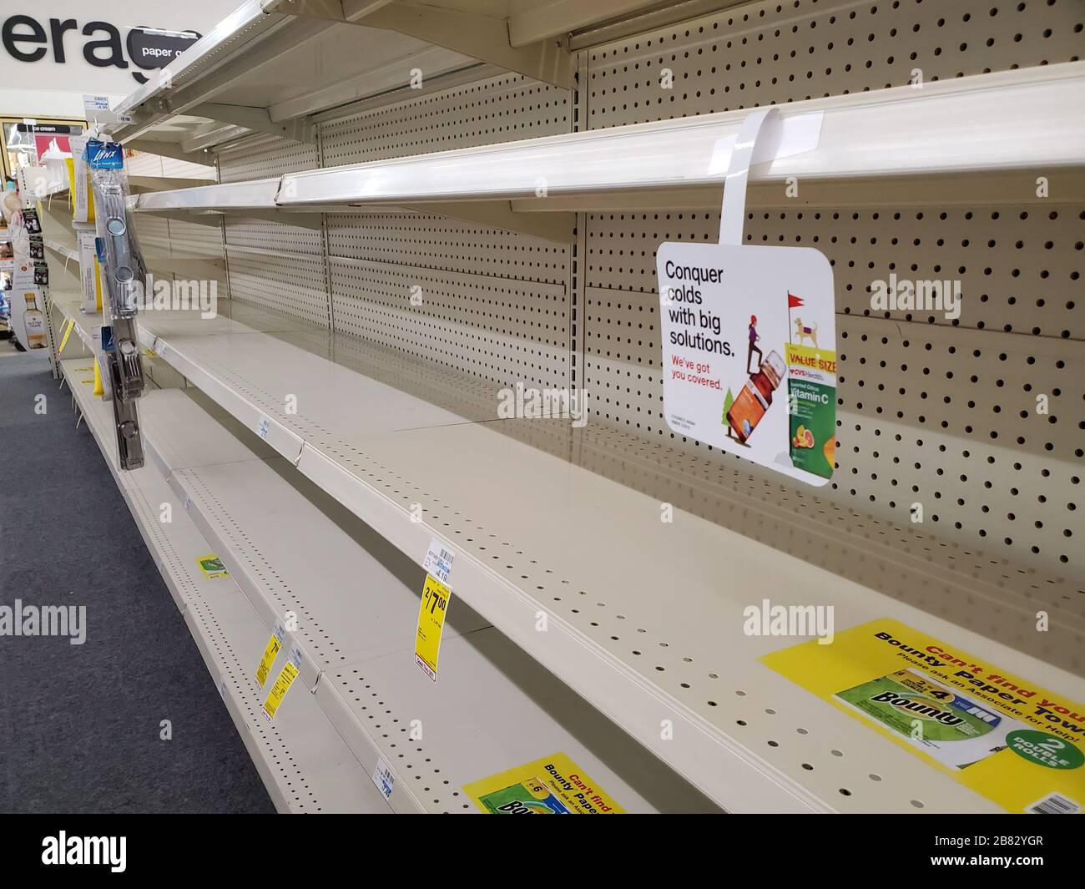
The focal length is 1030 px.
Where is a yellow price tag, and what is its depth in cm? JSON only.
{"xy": [431, 624], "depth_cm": 96.1}
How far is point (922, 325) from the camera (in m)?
0.932
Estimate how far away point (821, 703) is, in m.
0.732
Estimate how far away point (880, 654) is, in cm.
77.5
